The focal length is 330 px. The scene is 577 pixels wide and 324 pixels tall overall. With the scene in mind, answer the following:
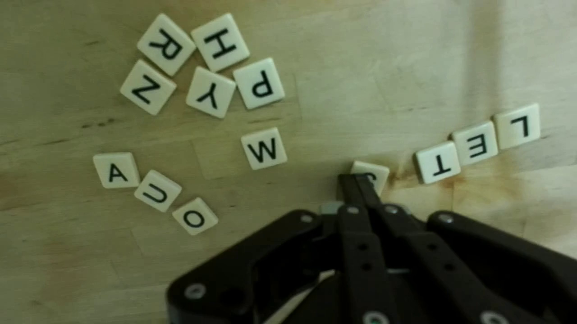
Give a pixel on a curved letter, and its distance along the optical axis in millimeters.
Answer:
[381,173], 173 millimeters

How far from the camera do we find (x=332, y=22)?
14.0 centimetres

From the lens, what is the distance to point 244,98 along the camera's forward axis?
15.0cm

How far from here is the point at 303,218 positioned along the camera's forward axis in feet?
0.389

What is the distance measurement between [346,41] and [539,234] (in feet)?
0.526

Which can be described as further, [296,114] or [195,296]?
[296,114]

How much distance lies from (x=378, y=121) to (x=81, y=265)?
0.194 m

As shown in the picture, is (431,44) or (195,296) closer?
(195,296)

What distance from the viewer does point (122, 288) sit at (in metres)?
0.211

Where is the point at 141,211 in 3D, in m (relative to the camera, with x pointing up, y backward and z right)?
(-0.027, -0.184, -0.083)

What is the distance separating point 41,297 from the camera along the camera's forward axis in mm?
215

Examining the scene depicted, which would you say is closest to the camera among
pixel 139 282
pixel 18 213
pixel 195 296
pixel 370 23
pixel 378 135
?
pixel 195 296

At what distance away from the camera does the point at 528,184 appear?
0.176 m

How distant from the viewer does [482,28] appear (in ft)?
0.461

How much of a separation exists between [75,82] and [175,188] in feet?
0.218

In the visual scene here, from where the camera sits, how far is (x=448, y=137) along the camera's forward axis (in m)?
0.164

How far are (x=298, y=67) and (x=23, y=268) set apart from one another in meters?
0.206

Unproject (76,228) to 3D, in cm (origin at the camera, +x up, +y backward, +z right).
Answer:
(-3.7, -19.0, -12.3)
